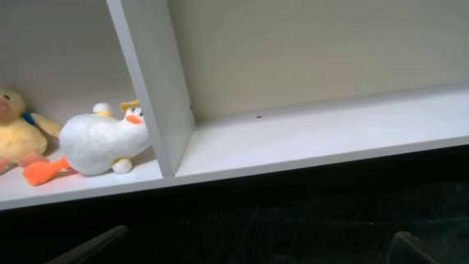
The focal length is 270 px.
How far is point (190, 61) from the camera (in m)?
0.431
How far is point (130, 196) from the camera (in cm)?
46.1
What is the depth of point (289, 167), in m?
0.317
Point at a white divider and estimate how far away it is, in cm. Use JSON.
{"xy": [141, 16], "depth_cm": 28.5}
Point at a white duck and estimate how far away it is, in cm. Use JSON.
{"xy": [101, 140], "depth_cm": 31.4}
